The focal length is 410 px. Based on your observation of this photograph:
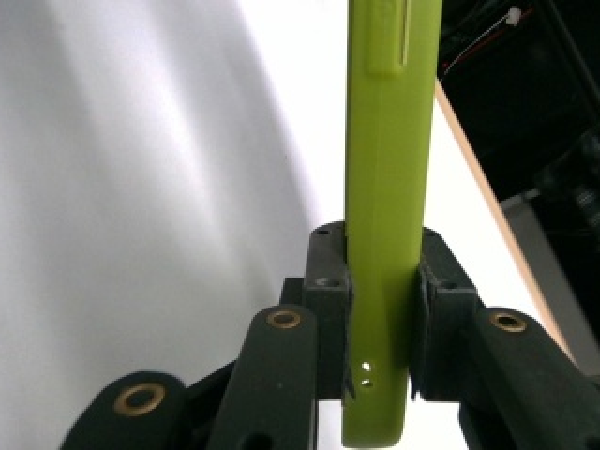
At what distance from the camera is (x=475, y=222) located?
13.83 inches

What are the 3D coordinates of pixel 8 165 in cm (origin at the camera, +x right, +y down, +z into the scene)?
(-8.7, -1.8, 12.8)

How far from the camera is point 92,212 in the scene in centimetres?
13.9

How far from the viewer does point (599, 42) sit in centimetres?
110.5

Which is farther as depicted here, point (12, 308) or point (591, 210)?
point (591, 210)

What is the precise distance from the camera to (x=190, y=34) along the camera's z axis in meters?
0.200

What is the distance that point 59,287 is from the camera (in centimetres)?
12.5

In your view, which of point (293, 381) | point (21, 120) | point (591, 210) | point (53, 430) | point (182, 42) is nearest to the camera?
point (293, 381)

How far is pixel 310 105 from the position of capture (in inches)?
9.63

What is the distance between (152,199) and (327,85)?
0.512ft

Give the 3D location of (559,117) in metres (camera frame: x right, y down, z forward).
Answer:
(0.743, -0.309, 1.104)

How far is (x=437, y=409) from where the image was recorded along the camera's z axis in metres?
0.220

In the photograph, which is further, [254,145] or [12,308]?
[254,145]

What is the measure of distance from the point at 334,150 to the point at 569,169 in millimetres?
904

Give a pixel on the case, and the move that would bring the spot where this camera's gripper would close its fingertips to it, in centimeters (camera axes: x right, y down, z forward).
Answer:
[392,188], offset (0.0, -1.3, -3.5)

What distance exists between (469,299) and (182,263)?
0.361ft

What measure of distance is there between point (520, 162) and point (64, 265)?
1421 millimetres

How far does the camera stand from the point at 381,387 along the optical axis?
0.087m
